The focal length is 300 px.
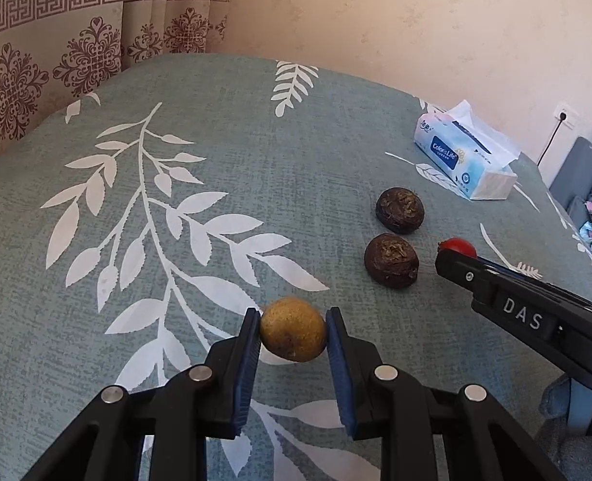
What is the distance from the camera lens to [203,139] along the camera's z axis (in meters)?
0.26

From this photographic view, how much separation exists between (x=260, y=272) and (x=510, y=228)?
0.948 ft

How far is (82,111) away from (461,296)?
416mm

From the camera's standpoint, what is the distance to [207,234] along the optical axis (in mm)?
187

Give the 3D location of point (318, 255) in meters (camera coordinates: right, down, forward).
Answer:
(0.015, 0.010, 0.197)

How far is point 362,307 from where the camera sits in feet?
0.58

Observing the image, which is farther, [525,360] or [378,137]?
[378,137]

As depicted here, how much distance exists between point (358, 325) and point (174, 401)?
12.3 centimetres

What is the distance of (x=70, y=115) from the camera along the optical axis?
24.0cm

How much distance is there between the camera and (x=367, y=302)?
7.03 inches

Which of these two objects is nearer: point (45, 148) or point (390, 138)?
point (45, 148)

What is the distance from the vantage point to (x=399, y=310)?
179mm

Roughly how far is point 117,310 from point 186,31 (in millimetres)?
671

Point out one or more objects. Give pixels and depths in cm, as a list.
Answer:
- small tan-yellow round fruit (293, 329): 11.0 cm
- leaf-print tablecloth (180, 153): 23.5 cm

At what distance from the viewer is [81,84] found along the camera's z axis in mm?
321

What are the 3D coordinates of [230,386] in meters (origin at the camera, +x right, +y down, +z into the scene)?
(-0.018, 0.040, 0.073)

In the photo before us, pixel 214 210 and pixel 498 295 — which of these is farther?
pixel 214 210

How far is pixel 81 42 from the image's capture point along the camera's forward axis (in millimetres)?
276
